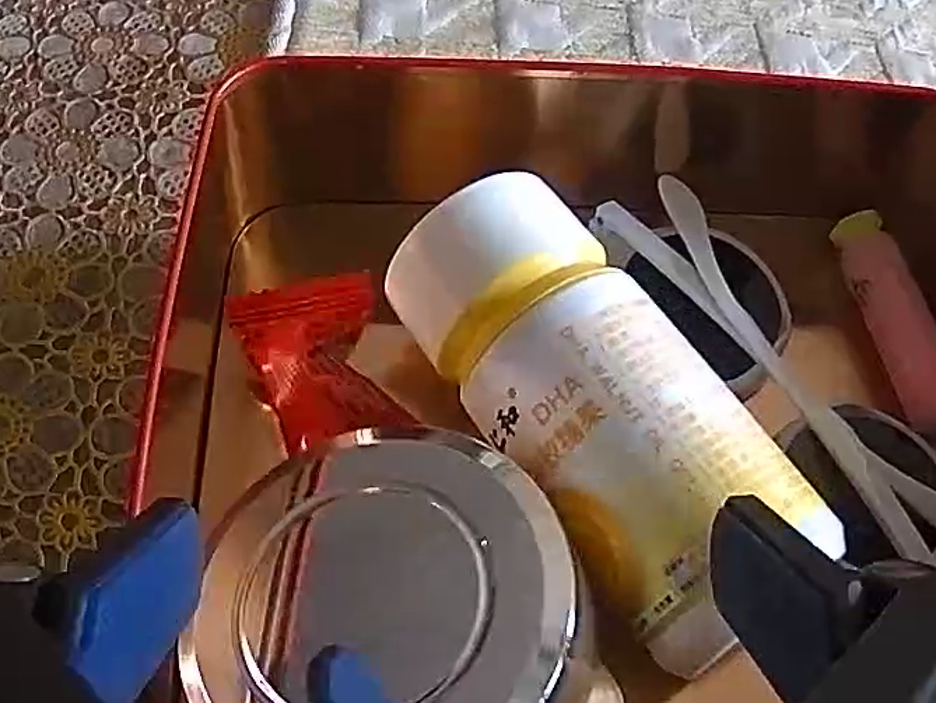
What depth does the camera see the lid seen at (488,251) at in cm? 21.3
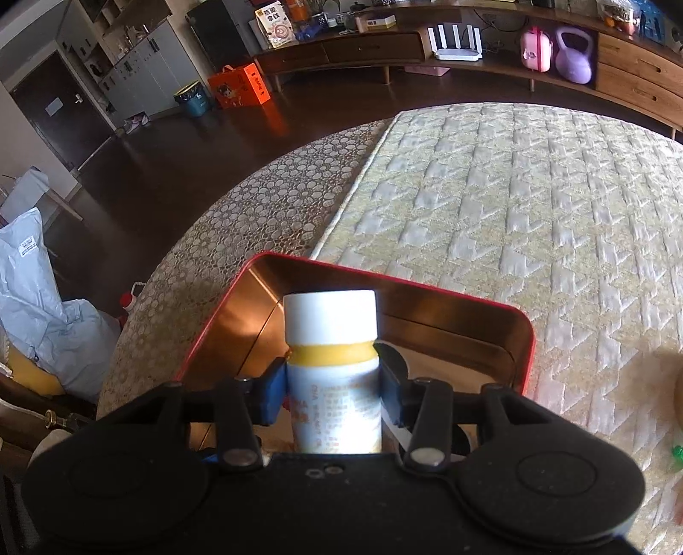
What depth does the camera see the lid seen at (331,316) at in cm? 11.4
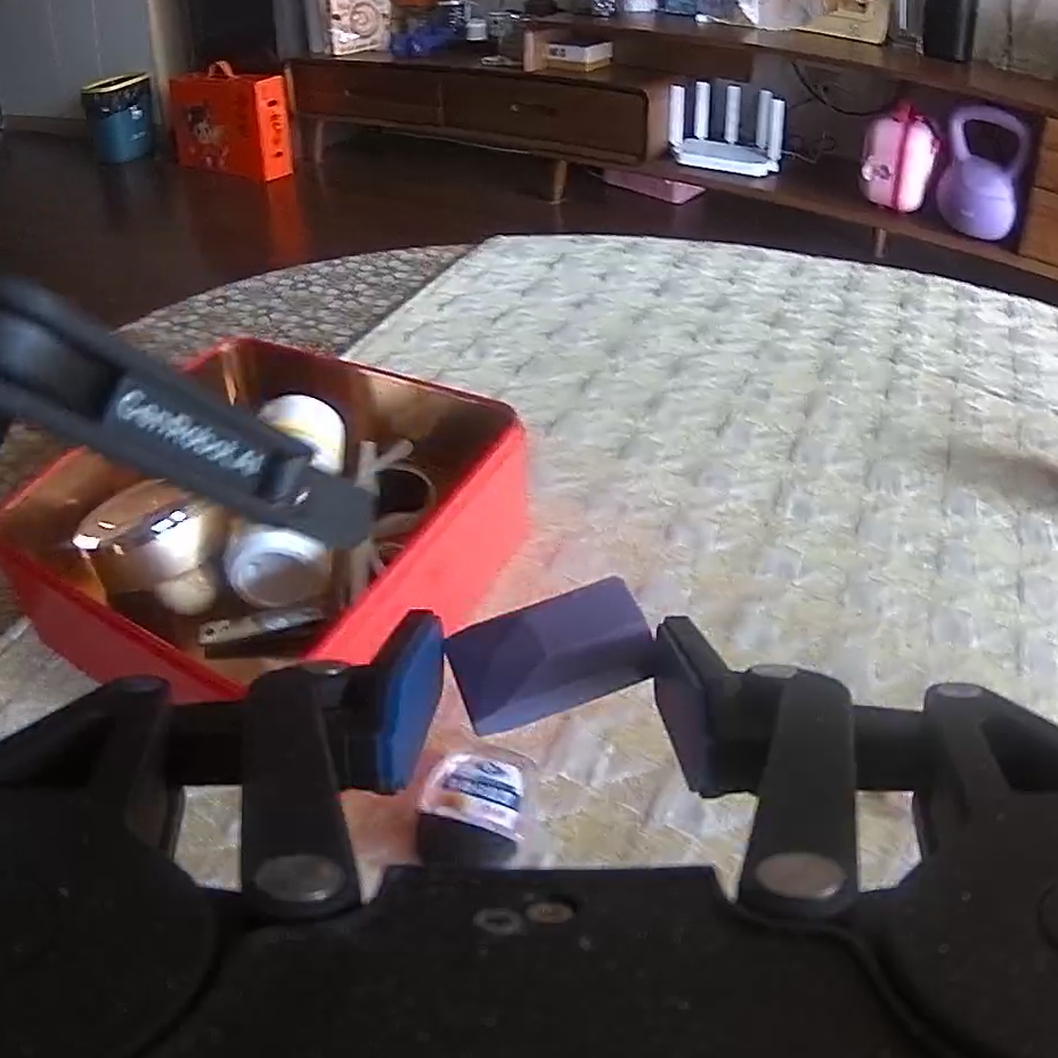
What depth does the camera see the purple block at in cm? 13.3
